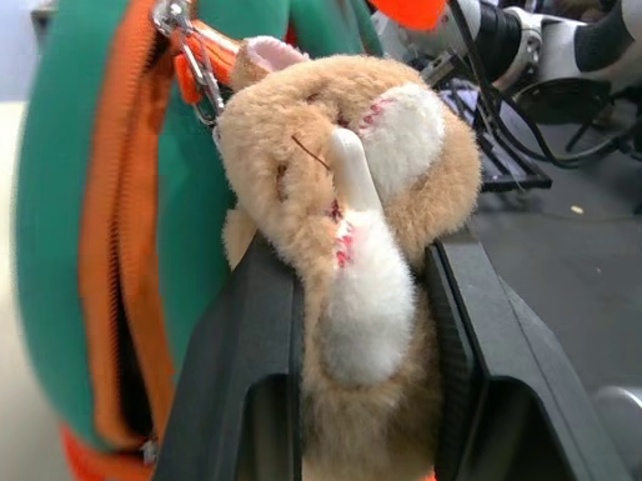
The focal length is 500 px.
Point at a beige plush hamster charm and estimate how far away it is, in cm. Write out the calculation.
Position in the image: (352, 166)
Endpoints: (304, 425), (365, 58)
Size in pixels = sqrt((365 - 304)**2 + (425 - 58)**2) = 372 px
Real size ~ 6.0 cm
Distance from the camera = focal length * real size / size in pixels = 500 * 6.0 / 372 = 8.1 cm
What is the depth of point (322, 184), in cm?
7.3
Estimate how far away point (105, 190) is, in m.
0.102
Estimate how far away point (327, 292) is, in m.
0.067
